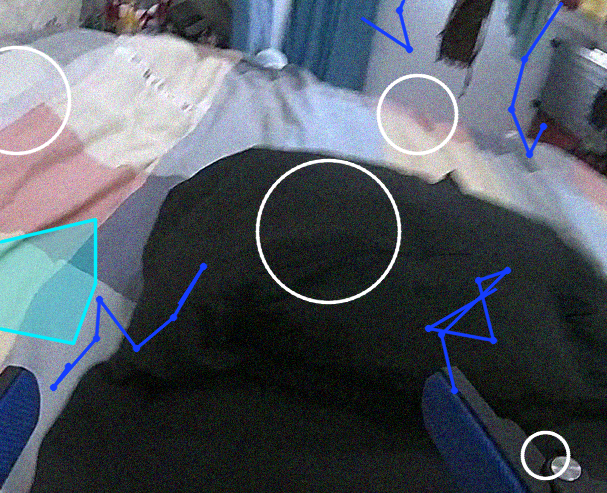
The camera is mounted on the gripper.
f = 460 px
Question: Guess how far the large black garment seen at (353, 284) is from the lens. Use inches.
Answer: 10.2 inches

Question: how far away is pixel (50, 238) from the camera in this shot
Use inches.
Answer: 14.9 inches

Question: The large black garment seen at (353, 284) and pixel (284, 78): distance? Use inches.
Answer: 27.4 inches

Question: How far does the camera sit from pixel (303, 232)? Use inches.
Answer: 10.5 inches

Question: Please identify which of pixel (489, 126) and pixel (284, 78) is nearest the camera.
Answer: Pixel (284, 78)

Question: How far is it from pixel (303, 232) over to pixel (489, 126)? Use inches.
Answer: 90.3 inches

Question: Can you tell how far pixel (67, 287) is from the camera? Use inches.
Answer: 13.5 inches

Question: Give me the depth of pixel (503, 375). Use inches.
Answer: 11.0 inches

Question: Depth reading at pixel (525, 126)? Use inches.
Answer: 86.4 inches

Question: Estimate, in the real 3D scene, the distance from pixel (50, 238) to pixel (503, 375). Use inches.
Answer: 15.6 inches

